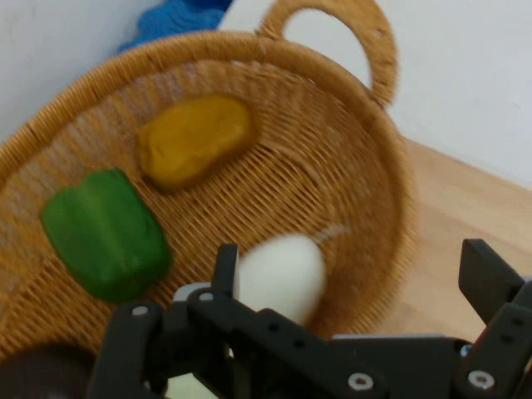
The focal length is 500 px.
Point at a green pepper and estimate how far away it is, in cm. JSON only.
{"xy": [105, 236], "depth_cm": 31.0}
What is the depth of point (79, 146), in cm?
37.3
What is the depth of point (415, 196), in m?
0.304
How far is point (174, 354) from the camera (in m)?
0.132
